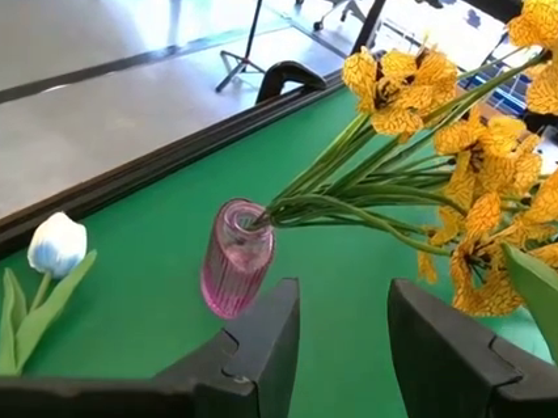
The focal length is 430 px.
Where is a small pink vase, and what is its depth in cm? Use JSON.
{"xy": [241, 247], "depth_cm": 29.3}
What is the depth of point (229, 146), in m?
0.469
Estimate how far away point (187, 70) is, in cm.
207.2
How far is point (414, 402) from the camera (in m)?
0.084
